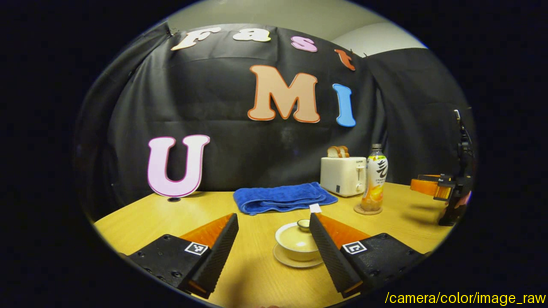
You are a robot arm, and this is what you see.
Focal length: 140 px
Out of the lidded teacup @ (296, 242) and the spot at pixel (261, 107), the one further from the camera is the spot at pixel (261, 107).
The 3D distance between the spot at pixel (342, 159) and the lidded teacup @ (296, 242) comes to 15.8 inches.
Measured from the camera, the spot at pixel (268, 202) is 14.5 inches away.
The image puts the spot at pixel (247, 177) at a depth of 22.6 inches.
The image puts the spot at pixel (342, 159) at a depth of 17.7 inches.
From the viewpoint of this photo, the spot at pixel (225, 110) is 20.2 inches away.
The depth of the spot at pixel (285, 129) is 23.0 inches.
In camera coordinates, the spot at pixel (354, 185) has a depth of 16.3 inches.
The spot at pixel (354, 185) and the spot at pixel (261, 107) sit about 19.6 inches from each other.
